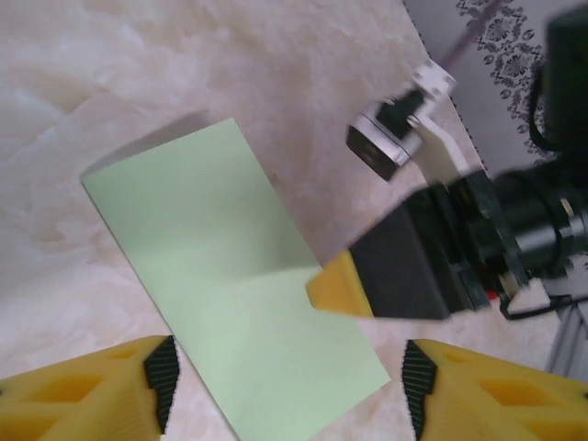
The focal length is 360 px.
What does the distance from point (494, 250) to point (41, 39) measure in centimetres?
27.2

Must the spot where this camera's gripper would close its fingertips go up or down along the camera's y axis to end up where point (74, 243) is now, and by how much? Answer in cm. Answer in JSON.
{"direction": "up", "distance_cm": 2.4}

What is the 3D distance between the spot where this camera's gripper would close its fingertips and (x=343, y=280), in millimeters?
86

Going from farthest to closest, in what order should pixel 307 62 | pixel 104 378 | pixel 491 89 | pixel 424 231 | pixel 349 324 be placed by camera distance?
pixel 491 89
pixel 307 62
pixel 349 324
pixel 424 231
pixel 104 378

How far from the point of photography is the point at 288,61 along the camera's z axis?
33.9 cm

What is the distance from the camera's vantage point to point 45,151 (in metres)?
0.196

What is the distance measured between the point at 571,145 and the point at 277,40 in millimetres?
256

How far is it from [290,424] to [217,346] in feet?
0.229

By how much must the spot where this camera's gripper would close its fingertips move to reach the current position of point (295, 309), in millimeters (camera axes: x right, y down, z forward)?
(4, 24, 151)

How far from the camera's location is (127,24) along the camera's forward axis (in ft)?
0.815

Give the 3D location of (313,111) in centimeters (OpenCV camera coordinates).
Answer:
(2.4, -10.5, 33.9)

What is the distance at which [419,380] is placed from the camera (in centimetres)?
8.6

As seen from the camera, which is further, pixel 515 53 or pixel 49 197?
pixel 515 53

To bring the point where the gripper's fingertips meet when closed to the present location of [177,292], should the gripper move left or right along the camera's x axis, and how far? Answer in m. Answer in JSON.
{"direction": "left", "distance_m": 0.066}

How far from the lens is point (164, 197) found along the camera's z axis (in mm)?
222

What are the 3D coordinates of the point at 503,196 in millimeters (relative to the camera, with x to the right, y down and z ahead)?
(113, -14, 189)

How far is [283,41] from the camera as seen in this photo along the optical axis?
1.122 feet

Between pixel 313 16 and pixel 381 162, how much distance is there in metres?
0.246

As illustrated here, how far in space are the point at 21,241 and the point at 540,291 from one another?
24.44 inches

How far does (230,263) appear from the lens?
9.07 inches

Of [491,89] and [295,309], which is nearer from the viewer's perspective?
[295,309]

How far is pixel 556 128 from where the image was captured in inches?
7.22

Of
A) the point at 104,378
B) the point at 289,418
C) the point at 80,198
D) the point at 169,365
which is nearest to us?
the point at 104,378

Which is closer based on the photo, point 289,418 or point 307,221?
point 289,418

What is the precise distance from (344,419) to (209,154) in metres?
0.211

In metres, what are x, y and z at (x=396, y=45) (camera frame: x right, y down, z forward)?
(0.144, -0.237, 0.478)

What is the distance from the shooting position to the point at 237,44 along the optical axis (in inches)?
12.04
